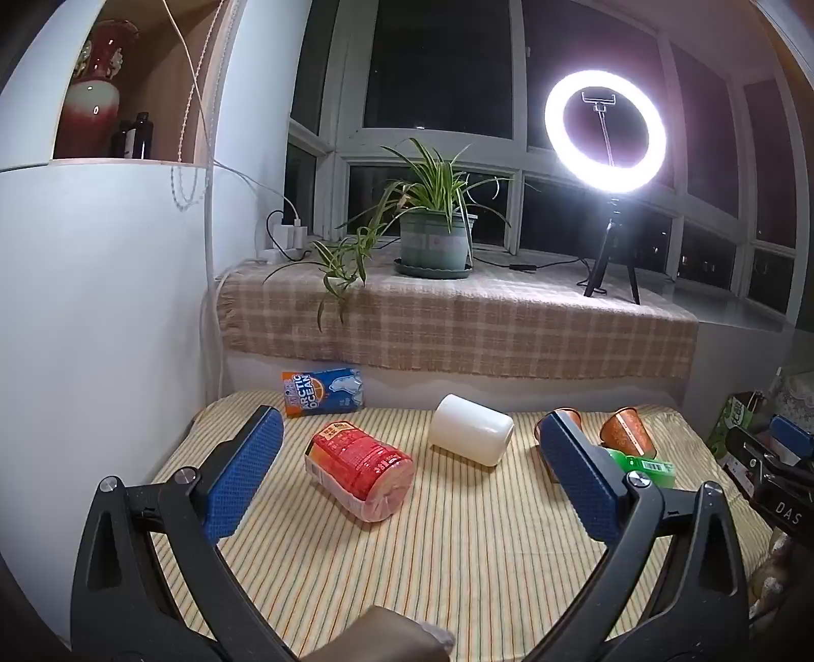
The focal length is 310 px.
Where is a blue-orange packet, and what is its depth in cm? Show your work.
Pixel: (329, 391)
Opposite edges: (321, 371), (325, 413)
Span in pixels = sqrt((325 - 321)^2 + (413 - 371)^2) = 42 px
True span: about 6.3 cm
Distance = focal length * true span / span in pixels = 310 * 6.3 / 42 = 46.5 cm
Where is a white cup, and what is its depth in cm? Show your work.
Pixel: (470, 431)
Opposite edges: (460, 455), (480, 405)
Span in pixels = sqrt((480 - 460)^2 + (455 - 405)^2) = 54 px
True span: about 6.7 cm
Distance = focal length * true span / span in pixels = 310 * 6.7 / 54 = 38.5 cm
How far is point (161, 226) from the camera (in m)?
0.325
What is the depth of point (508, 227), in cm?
113.0
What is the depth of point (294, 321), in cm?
47.5
